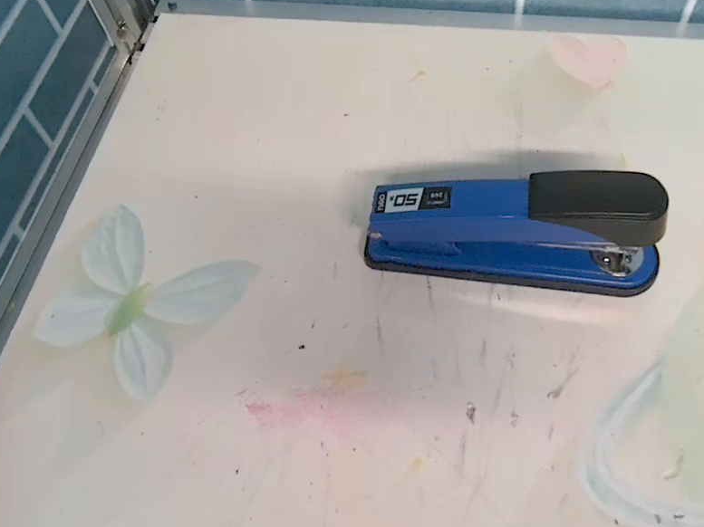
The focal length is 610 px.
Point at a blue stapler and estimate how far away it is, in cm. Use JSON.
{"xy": [554, 230], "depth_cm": 29.4}
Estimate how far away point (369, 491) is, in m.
0.278
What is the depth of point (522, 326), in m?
0.318
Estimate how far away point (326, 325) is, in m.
0.320
